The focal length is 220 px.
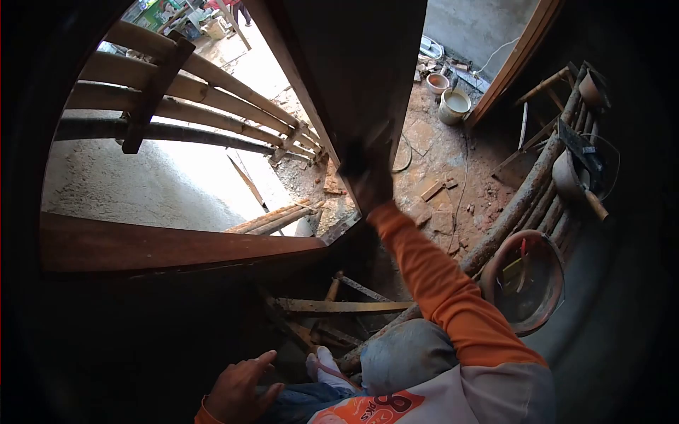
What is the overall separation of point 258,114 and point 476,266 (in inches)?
35.28

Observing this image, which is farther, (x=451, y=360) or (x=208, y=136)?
(x=208, y=136)

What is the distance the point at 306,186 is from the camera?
7.409 feet

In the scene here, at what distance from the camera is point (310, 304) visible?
745 mm

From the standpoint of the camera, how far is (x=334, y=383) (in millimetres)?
458

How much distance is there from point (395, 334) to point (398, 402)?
9.4 cm

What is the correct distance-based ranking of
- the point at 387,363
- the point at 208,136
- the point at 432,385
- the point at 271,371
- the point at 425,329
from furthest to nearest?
the point at 208,136 > the point at 271,371 > the point at 425,329 > the point at 387,363 > the point at 432,385

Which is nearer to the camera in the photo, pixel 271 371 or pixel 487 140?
pixel 271 371

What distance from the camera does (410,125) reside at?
2.150m

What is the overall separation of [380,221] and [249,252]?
369 millimetres

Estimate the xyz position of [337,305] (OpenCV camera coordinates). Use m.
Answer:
(-0.021, 0.367, 0.855)

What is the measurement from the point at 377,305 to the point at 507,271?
28.46 inches

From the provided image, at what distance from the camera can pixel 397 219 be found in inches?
14.46

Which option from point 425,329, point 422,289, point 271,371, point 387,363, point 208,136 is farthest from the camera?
point 208,136

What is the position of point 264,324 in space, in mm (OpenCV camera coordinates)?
(-270, 365, 649)

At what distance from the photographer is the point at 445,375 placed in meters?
0.167

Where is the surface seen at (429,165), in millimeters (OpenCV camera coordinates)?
(901, -542, 2093)

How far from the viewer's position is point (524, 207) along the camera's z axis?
49.4cm

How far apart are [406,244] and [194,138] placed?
62.6 centimetres

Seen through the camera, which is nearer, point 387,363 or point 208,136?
point 387,363

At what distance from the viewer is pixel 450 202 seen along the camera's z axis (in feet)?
6.594

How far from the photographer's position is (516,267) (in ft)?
1.242

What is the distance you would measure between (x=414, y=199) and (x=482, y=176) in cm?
87.7
